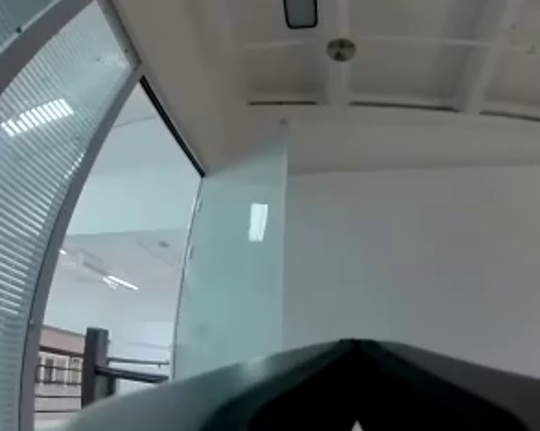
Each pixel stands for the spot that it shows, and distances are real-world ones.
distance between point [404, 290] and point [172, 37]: 2.15m
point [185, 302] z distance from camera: 1.61m
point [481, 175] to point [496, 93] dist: 1.31m
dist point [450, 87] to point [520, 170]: 1.22m
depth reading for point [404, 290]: 1.65m
